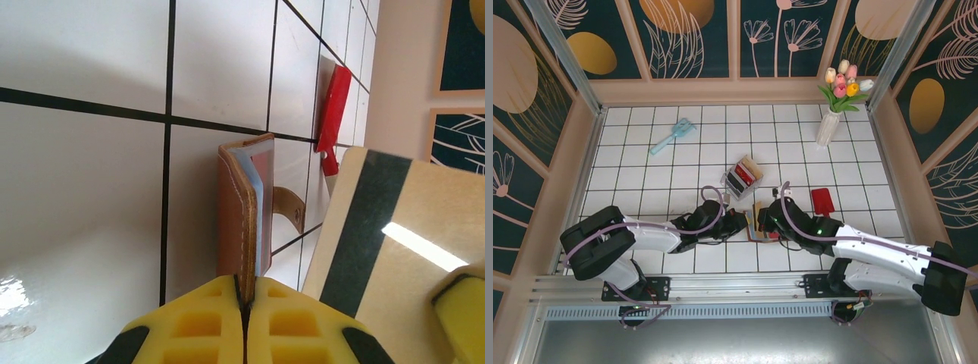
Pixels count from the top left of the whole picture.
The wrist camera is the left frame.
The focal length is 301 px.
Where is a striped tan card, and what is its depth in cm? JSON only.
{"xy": [379, 227], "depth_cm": 8.7}
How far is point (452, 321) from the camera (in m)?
0.087
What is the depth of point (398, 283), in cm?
9.1
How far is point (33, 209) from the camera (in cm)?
9.4
